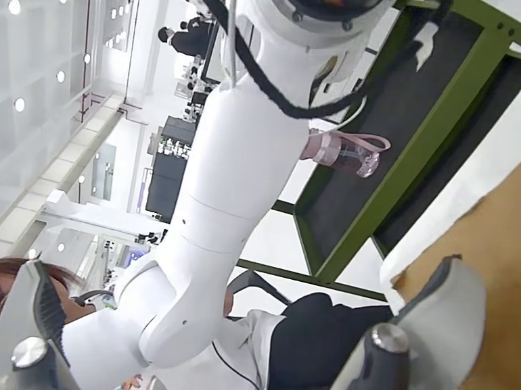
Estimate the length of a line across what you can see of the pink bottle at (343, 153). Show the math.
True size ~ 8.6 cm
Edge pixels: (339, 170), (350, 134)
Size in the image = sqrt((350 - 339)**2 + (170 - 134)**2) = 38 px
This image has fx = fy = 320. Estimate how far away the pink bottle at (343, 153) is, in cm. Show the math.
Depth = focal length * true size / size in the image = 320 * 8.6 / 38 = 72.4 cm
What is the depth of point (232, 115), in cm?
22.4
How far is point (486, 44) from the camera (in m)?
0.46
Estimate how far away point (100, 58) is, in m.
6.38
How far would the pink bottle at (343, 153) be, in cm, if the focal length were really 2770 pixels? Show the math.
Depth = focal length * true size / size in the image = 2770 * 8.6 / 38 = 626.9 cm
